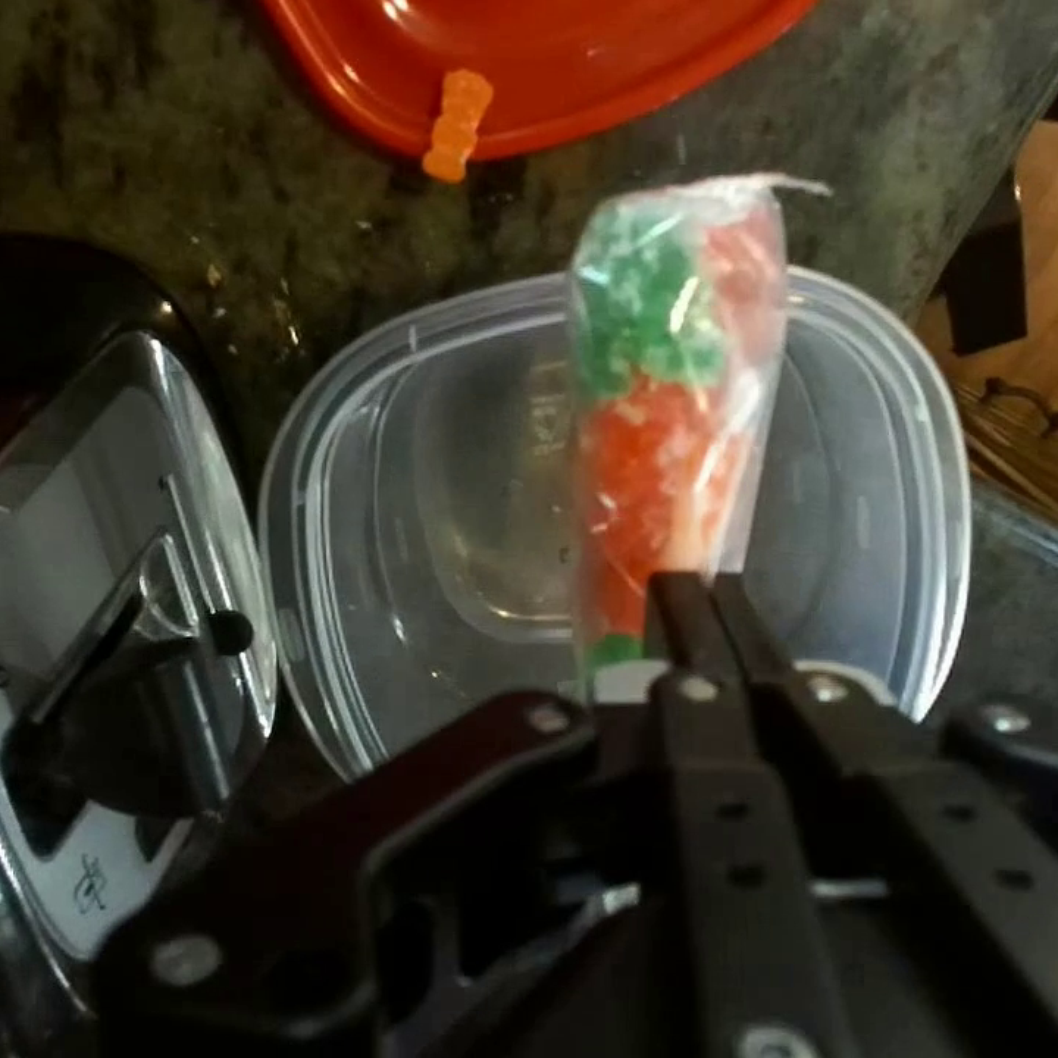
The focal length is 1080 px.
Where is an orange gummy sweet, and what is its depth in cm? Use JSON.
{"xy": [456, 125], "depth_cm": 28.3}
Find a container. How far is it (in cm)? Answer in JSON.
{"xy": [861, 485], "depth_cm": 27.3}
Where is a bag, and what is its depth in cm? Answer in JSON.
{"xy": [664, 397], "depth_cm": 16.7}
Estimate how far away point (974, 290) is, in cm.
110.1
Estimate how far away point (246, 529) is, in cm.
30.7
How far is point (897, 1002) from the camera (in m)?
0.083
